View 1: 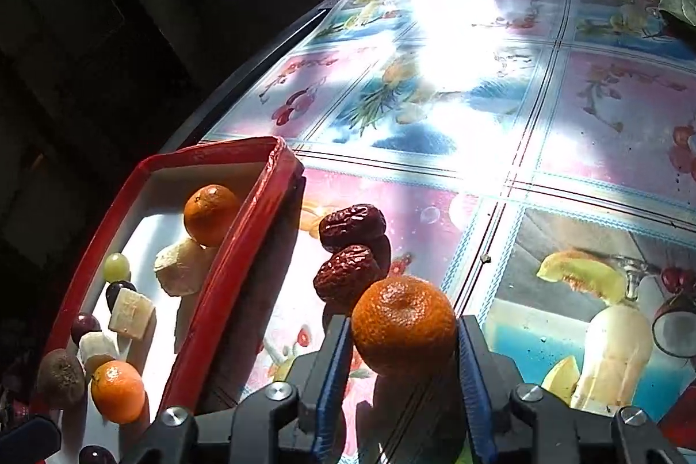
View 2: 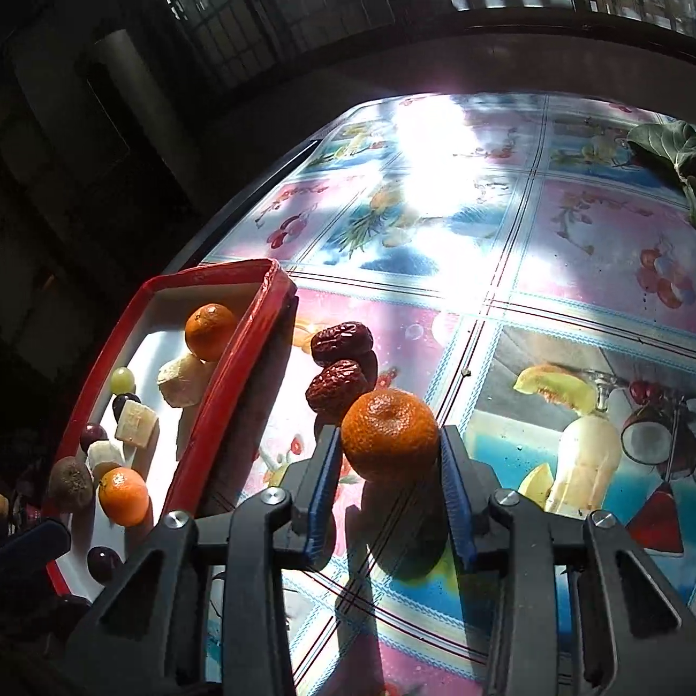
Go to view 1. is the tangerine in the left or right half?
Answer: Left.
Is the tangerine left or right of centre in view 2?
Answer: Left.
